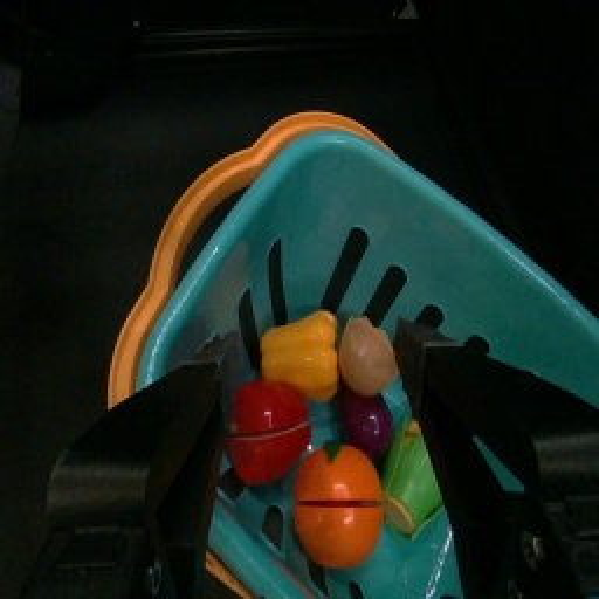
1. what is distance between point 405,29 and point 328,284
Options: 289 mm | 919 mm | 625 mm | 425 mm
289 mm
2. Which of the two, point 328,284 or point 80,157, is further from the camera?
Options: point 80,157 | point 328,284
point 80,157
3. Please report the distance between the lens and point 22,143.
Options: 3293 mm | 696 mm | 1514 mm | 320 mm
320 mm
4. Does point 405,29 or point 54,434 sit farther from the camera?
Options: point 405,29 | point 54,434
point 405,29
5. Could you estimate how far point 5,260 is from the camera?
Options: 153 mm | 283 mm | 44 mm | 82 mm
283 mm
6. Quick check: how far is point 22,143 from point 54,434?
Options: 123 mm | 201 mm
201 mm
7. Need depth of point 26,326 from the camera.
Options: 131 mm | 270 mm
270 mm
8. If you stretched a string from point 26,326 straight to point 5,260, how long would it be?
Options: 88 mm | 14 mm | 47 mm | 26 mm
47 mm
